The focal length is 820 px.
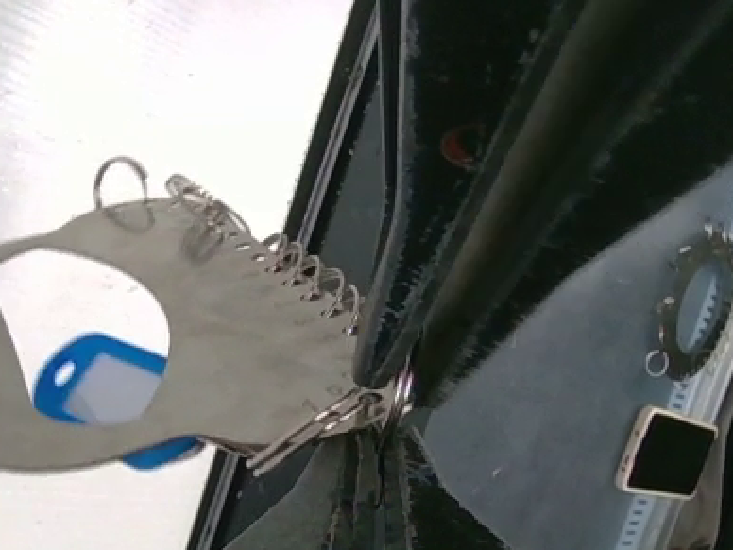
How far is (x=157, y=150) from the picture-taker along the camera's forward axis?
1.179ft

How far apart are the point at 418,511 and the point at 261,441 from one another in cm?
5.0

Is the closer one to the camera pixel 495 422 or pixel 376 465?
pixel 376 465

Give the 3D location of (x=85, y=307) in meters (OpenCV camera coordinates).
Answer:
(-0.119, 0.014, 0.352)

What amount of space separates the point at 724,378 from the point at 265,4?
63.0cm

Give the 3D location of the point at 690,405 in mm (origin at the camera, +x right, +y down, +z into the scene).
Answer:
(311, 125, 769)

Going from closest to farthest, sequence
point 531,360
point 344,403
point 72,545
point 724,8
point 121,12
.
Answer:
point 724,8 → point 344,403 → point 121,12 → point 72,545 → point 531,360

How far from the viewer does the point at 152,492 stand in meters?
0.392

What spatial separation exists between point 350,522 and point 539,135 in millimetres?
49

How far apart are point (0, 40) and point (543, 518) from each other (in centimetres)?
51.1

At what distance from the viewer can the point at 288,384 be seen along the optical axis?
5.93 inches

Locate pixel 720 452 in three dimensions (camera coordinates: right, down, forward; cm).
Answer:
(39.6, 19.8, 89.0)

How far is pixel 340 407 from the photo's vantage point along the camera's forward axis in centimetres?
13.7

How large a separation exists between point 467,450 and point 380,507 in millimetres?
466

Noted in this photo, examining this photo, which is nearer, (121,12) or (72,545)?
(121,12)

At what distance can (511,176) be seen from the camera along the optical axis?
98mm

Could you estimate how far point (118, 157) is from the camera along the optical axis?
348mm

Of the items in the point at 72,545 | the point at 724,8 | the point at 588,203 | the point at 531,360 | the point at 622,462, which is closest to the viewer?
the point at 724,8

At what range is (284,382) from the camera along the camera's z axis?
0.497 feet

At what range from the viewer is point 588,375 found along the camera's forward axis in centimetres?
63.5

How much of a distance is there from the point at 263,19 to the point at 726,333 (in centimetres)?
58.6

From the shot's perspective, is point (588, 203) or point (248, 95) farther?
point (248, 95)

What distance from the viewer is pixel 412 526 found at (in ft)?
0.299
